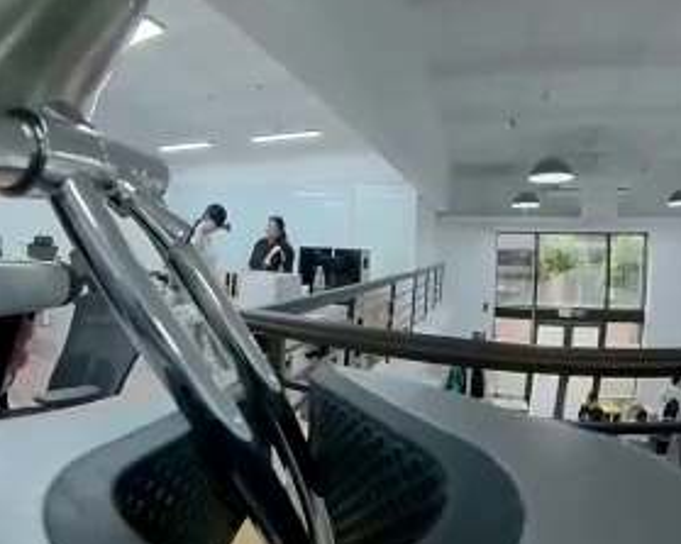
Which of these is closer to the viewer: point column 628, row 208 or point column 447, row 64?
point column 447, row 64
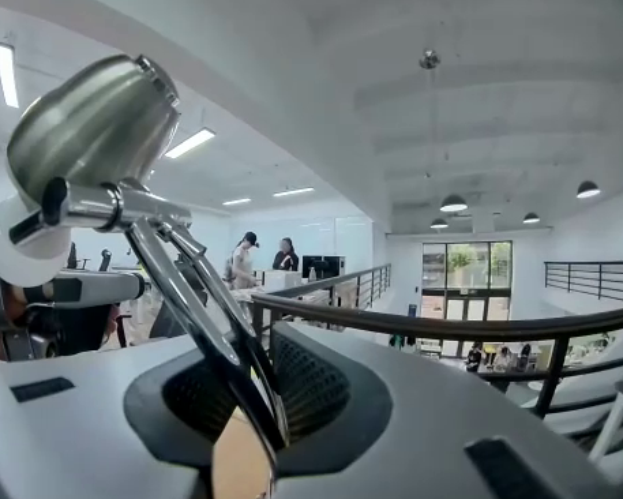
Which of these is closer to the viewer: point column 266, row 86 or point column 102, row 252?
point column 266, row 86
